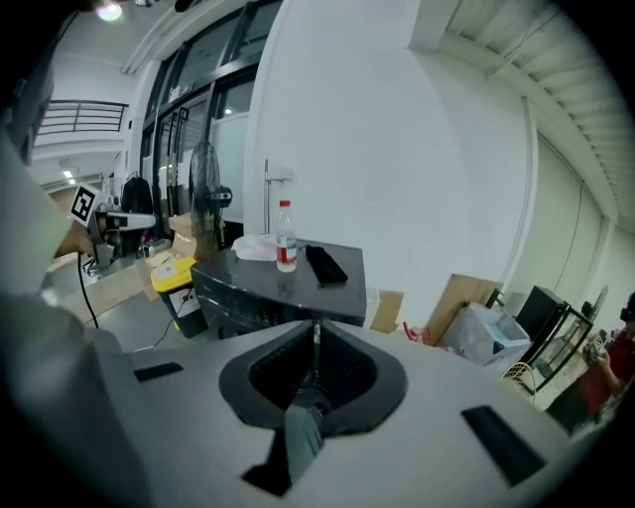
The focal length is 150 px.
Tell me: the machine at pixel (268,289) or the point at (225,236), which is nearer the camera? The machine at pixel (268,289)
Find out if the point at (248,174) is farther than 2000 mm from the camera No
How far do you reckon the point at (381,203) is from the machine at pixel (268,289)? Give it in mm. 849 mm
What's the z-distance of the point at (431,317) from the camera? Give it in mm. 1047 mm
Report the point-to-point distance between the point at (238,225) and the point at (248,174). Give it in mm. 791 mm
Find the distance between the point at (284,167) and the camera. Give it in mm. 969 mm
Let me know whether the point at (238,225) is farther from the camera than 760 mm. Yes
